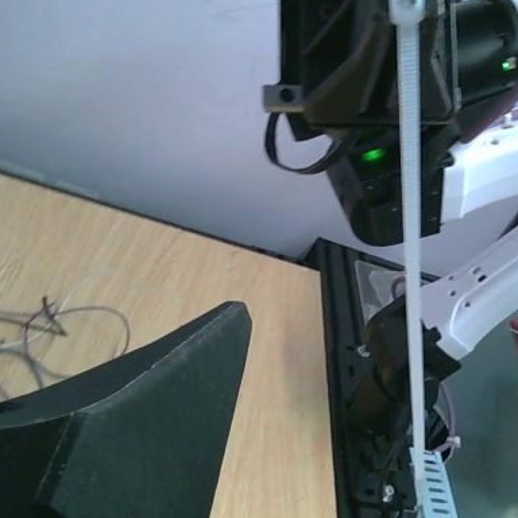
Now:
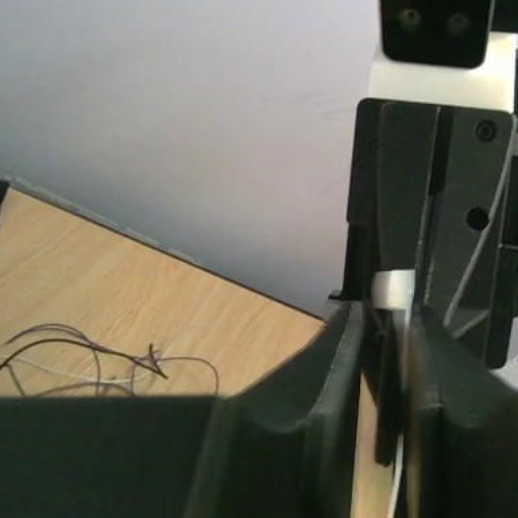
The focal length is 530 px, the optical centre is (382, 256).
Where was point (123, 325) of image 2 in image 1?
[7, 279]
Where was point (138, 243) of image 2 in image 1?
[14, 179]
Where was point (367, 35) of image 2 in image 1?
out of view
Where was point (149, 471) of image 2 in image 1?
on the gripper
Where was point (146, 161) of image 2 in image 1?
[7, 79]
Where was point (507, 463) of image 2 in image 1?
on the gripper
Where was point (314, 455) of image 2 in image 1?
on the gripper
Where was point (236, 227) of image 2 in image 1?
[132, 151]
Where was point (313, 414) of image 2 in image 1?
on the gripper
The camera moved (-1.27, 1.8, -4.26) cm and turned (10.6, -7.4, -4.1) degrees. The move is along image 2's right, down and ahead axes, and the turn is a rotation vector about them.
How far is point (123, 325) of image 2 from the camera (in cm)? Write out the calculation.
Match in image 1: (7, 279)
Lens distortion: too large to triangulate
Depth by eye ≈ 56.9 cm
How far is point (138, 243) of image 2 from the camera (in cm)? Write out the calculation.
Match in image 1: (14, 179)
Lens distortion: too large to triangulate
Depth by eye ≈ 69.9 cm
